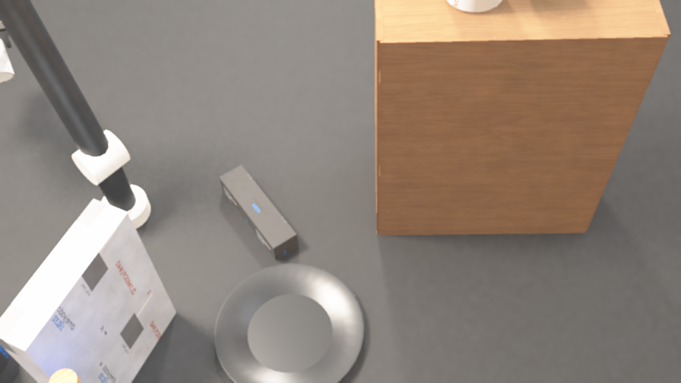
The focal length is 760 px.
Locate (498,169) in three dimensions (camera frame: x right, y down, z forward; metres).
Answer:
(0.230, -0.032, 1.108)

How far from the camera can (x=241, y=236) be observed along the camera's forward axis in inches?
49.98

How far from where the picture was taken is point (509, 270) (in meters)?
1.21

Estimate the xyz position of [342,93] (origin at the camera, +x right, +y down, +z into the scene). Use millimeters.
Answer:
(4, -187, 1446)

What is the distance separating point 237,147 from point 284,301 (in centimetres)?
32.9

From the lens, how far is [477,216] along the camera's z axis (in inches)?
47.70

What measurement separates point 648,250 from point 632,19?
45.9 centimetres

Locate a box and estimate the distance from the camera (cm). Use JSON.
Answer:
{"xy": [259, 212], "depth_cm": 124.9}

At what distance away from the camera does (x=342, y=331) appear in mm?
1153

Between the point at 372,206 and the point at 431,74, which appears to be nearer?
the point at 431,74

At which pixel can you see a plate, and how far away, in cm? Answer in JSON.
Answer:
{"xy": [289, 327], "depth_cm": 116.7}

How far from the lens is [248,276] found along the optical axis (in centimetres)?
120.5

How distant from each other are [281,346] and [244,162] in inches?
14.36

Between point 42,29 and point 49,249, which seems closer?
point 42,29

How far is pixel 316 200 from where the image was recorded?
130.6 cm

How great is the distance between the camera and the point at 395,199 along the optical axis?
1.17 meters

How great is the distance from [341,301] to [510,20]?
0.50 metres

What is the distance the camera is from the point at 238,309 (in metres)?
1.18
